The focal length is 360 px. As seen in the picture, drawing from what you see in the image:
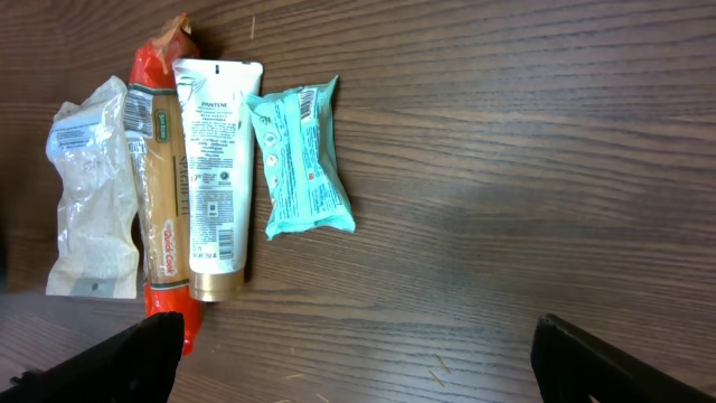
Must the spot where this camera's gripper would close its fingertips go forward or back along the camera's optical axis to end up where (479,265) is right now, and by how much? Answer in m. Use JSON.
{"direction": "forward", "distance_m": 0.184}

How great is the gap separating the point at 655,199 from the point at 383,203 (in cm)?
18.7

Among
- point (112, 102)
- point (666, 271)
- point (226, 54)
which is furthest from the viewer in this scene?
point (112, 102)

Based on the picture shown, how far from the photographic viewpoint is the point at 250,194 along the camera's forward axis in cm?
33.8

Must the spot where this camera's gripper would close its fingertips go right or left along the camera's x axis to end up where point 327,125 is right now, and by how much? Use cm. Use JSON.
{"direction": "left", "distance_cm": 2.2}

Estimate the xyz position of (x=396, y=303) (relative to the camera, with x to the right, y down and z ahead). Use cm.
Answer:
(3.5, 8.8, 30.5)

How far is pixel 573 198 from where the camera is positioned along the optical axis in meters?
0.25

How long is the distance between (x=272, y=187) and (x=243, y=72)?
109 mm

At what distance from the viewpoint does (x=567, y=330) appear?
8.1 cm

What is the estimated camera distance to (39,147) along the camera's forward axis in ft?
1.50

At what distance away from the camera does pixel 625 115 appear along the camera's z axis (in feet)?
0.78

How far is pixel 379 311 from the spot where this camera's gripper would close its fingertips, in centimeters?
22.6

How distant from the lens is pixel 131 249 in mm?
366

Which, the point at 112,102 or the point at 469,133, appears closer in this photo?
the point at 469,133

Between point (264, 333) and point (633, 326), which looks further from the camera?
point (264, 333)

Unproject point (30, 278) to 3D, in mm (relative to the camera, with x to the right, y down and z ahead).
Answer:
(-438, 106, 486)

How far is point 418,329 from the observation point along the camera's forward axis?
30.0 cm

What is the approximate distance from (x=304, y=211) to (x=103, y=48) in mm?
320

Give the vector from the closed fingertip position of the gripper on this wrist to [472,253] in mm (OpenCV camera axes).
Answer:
(91, 7, 185)

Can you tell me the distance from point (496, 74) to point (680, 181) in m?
0.14

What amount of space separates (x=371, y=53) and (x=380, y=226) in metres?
0.14

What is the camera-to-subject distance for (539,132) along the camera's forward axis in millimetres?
258

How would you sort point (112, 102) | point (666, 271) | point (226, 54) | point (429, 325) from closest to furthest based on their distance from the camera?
point (666, 271) → point (429, 325) → point (226, 54) → point (112, 102)

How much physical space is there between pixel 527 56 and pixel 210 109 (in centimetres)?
25.6

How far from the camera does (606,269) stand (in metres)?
0.25

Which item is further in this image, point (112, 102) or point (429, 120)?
point (112, 102)

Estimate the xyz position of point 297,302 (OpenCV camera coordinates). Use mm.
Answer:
(-54, 97, 340)
